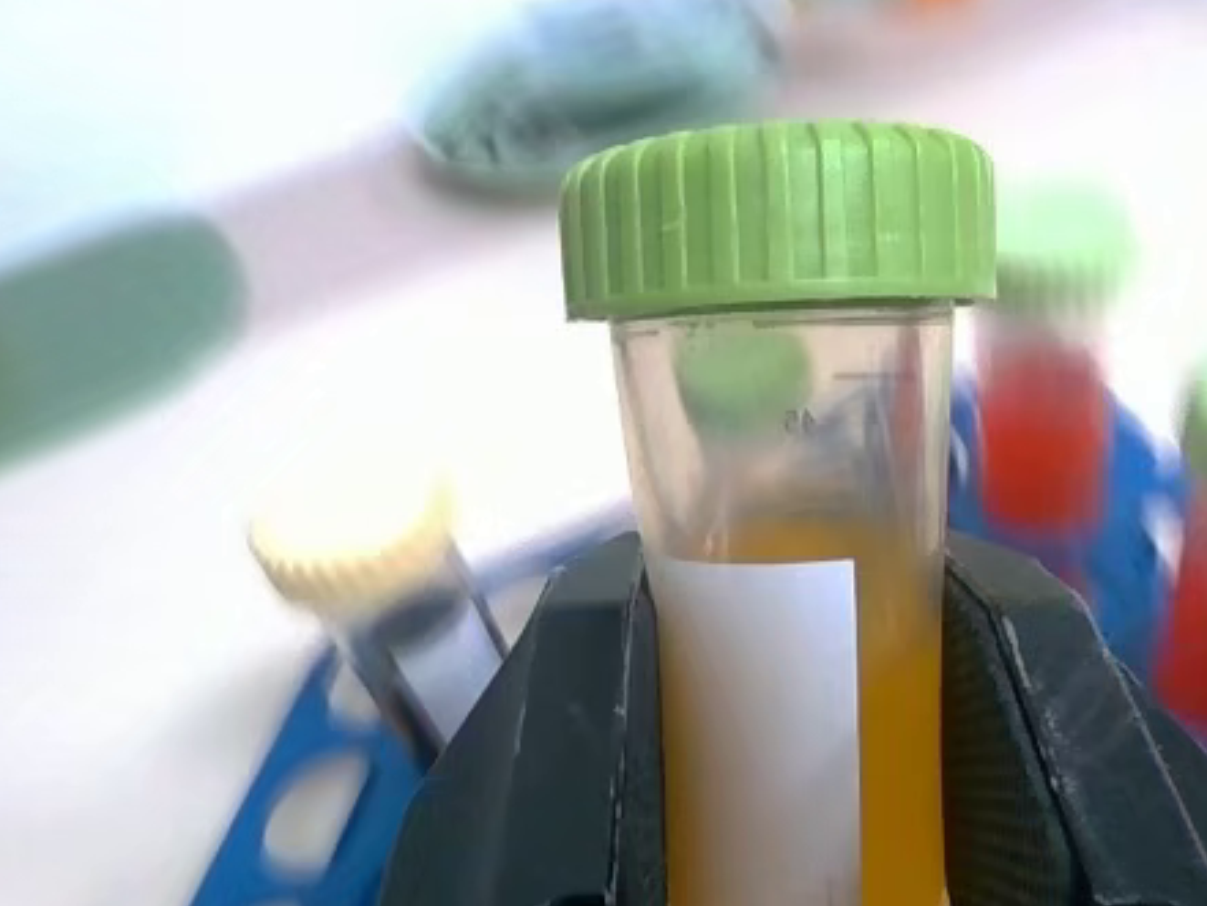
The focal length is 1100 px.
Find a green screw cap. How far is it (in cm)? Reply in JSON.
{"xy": [775, 214], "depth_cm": 7.1}
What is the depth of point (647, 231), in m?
0.074
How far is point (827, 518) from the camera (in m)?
0.077
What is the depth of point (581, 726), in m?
0.068
